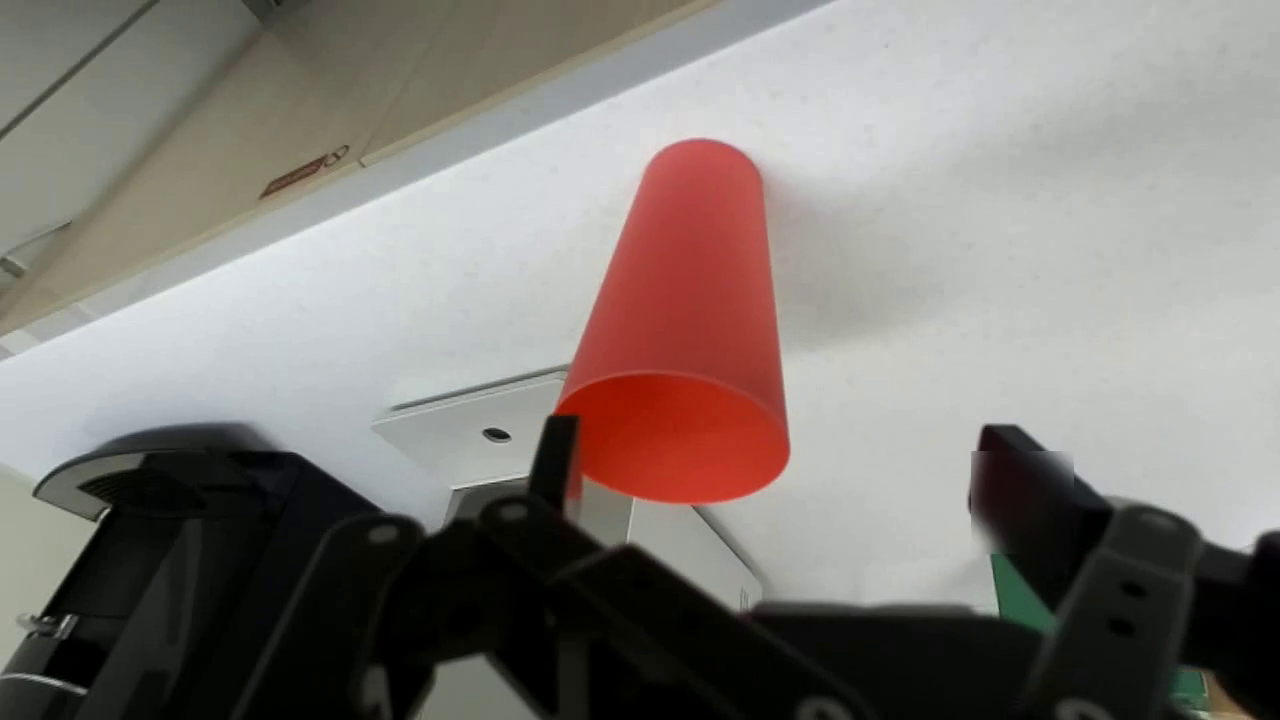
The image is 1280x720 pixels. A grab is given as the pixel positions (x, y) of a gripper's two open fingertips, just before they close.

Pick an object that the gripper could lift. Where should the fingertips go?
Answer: [[583, 400], [801, 364]]

